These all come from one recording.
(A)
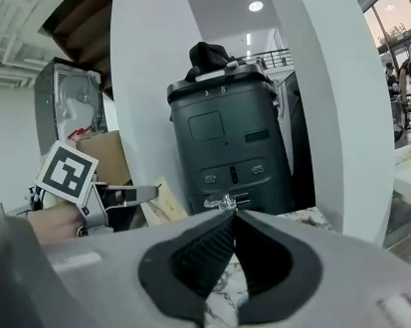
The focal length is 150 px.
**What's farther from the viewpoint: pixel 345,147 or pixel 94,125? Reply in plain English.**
Pixel 94,125 is further away.

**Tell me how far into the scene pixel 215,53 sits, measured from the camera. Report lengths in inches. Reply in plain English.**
The depth is 25.9 in.

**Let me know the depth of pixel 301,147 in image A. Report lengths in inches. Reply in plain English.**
Estimated at 34.1 in.

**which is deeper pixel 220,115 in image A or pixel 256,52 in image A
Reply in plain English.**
Pixel 256,52 in image A, I'd say.

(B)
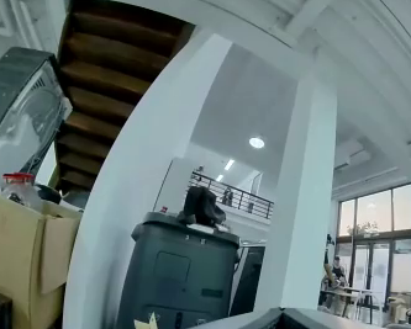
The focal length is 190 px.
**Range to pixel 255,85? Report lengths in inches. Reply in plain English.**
Looks like 203.1 in.

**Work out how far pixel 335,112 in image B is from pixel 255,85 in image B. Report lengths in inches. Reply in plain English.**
Just about 177.5 in.

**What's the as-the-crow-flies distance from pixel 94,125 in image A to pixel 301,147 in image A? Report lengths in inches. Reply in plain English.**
They're about 70.0 in apart.

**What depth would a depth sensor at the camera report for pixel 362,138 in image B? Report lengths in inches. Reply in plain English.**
Looks like 176.7 in.

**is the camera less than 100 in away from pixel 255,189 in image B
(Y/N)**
N

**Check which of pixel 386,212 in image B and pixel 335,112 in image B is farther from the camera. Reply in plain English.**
I'd go with pixel 386,212 in image B.

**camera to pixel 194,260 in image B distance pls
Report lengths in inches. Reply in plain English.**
Estimated at 33.7 in.

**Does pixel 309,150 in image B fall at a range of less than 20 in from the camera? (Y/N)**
N

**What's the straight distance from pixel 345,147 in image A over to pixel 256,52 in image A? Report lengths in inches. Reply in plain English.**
Straight line: 268.5 in.

